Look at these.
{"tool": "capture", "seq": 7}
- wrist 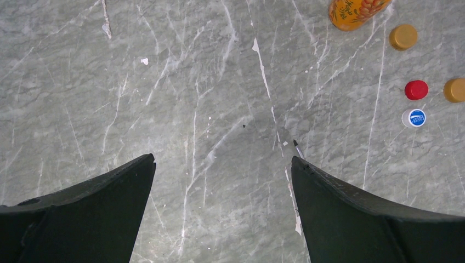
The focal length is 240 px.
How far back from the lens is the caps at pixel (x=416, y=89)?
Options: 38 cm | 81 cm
38 cm
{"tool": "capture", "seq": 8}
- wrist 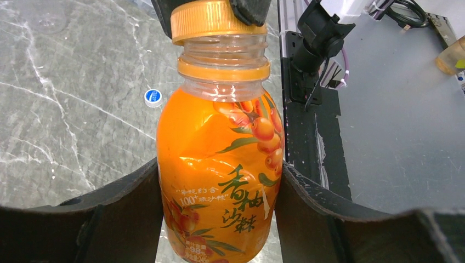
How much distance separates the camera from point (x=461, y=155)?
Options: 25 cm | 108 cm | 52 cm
52 cm
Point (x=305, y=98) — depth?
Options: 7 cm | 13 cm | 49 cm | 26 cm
49 cm
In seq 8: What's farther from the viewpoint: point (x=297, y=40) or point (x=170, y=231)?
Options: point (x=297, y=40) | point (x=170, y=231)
point (x=297, y=40)
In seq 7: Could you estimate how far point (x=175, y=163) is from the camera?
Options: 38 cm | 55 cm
38 cm
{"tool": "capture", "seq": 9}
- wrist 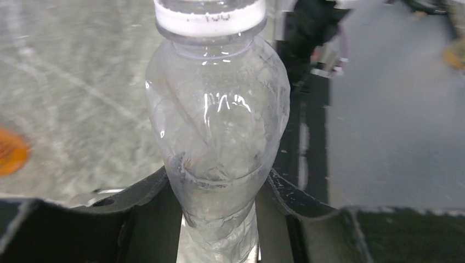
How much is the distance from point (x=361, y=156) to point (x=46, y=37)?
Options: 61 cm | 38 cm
61 cm
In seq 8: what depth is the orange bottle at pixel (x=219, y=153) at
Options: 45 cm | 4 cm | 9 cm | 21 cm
9 cm
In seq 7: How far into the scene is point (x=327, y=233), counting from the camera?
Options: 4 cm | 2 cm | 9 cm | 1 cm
9 cm
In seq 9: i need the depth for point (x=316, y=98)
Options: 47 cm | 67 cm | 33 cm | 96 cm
47 cm
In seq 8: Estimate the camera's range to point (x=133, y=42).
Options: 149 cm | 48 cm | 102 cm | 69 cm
48 cm
